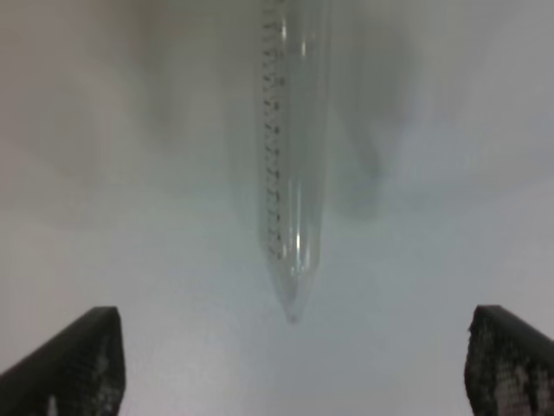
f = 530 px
Relative to the gripper, how far over to the left or right is the tube?

right 0.004 metres

Robot, how far up or down in your own frame do you need to shift to line up with the tube?

up 0.023 metres

Along the approach direction, how far is the tube past the fingertips?

0.050 metres

